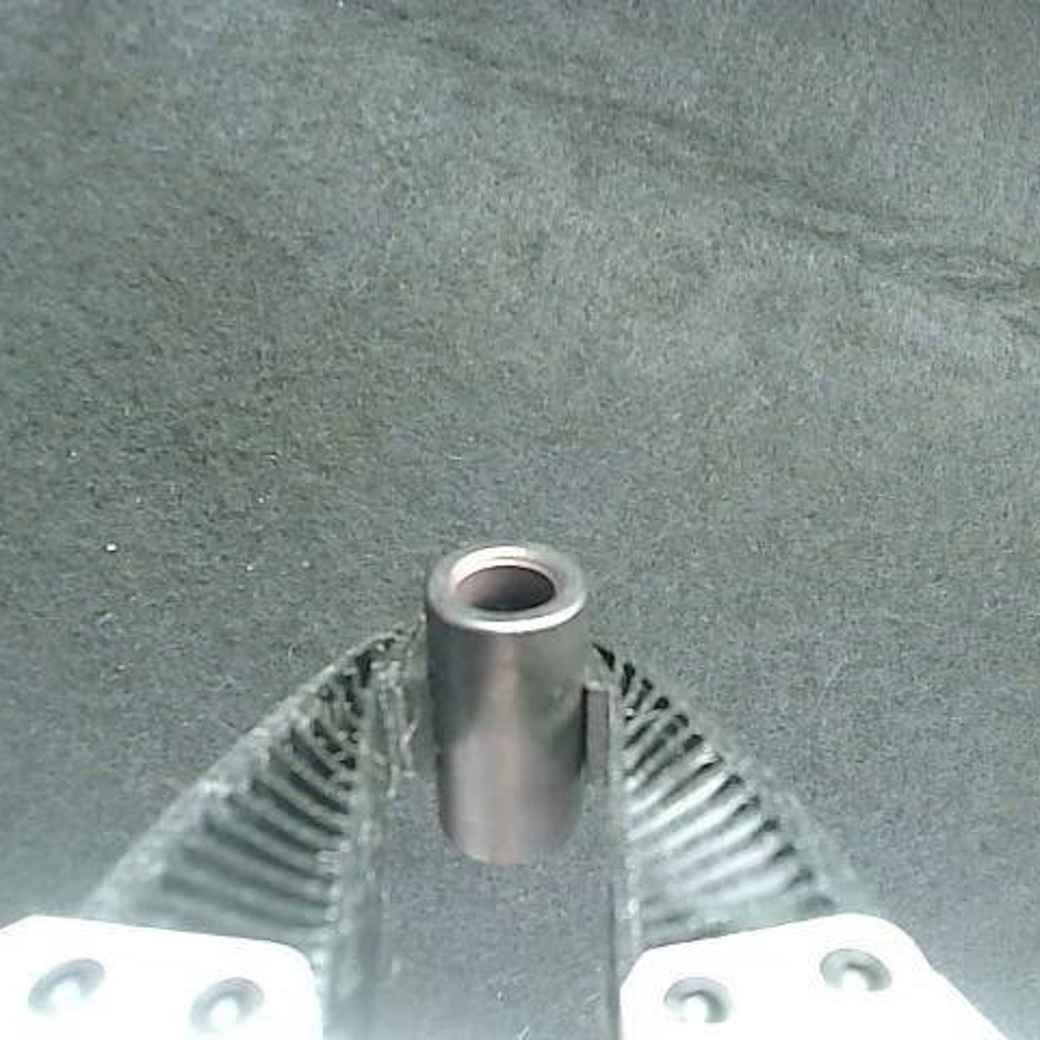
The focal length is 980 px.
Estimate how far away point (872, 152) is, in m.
0.208
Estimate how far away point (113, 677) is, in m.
0.162
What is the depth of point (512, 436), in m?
0.183
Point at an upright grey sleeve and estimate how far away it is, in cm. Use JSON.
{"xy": [505, 718], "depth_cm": 11.3}
